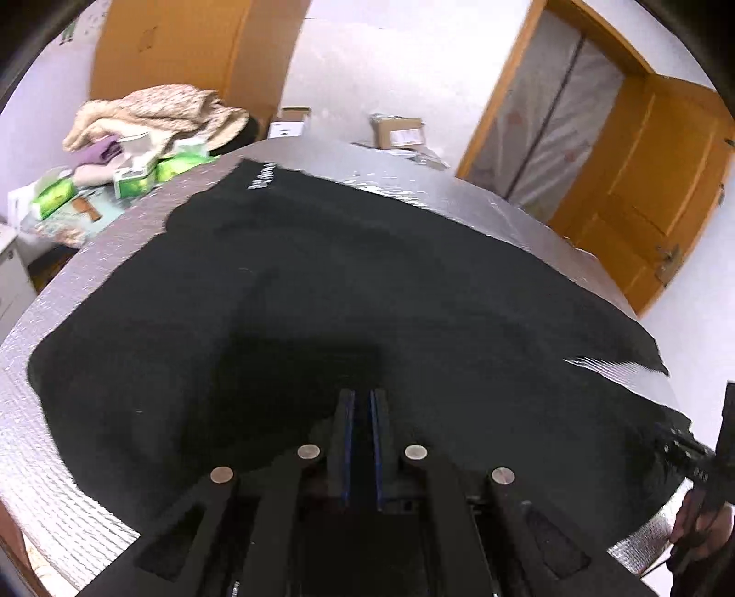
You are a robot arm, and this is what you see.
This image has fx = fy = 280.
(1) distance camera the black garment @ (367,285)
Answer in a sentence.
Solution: Along the camera's viewing axis, the black garment @ (367,285) is 17.6 cm out.
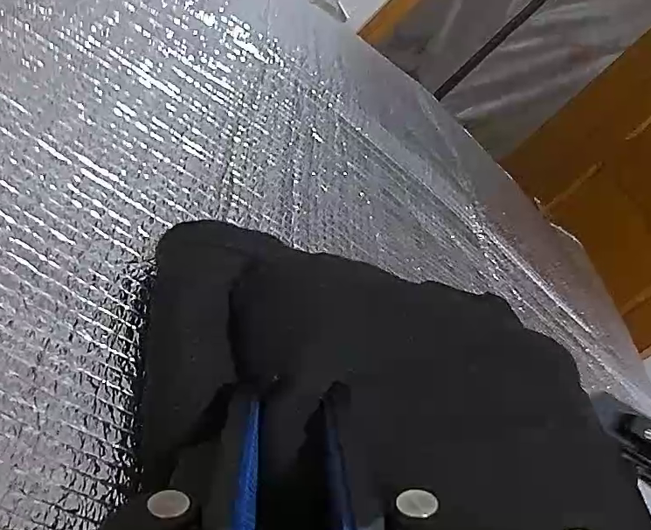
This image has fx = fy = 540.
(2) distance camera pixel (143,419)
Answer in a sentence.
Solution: Along the camera's viewing axis, pixel (143,419) is 11.5 cm out.
